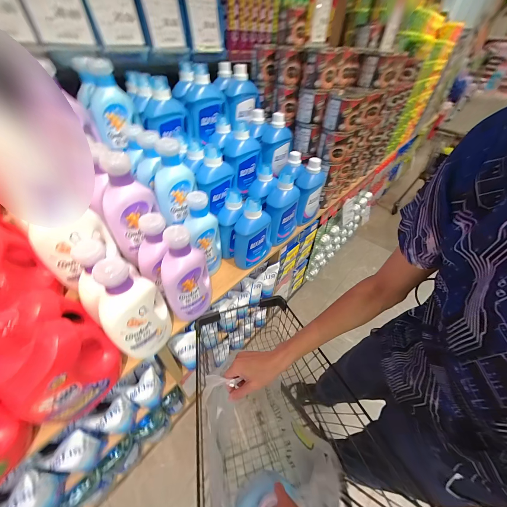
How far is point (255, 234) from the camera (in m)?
0.781
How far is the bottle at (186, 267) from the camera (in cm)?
62.8
